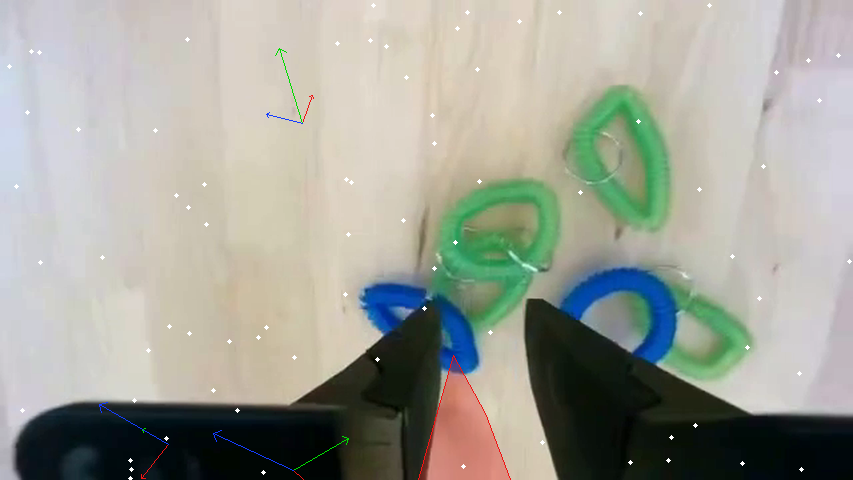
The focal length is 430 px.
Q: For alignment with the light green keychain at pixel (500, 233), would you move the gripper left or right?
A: right
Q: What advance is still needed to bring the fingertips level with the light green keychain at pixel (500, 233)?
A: 8.5 cm
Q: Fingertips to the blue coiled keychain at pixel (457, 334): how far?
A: 8.3 cm
